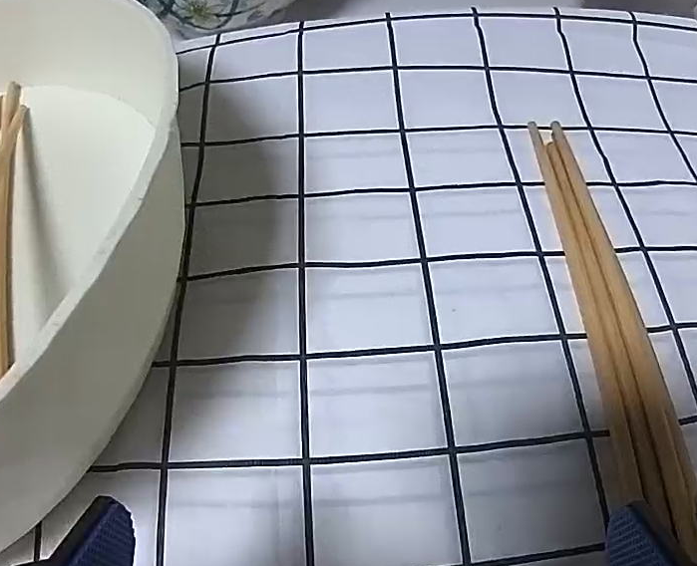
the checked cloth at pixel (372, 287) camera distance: 22.9 cm
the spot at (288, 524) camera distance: 17.7 cm
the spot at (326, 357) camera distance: 21.3 cm
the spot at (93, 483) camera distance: 18.5 cm
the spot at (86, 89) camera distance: 27.7 cm
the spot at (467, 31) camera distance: 30.2 cm
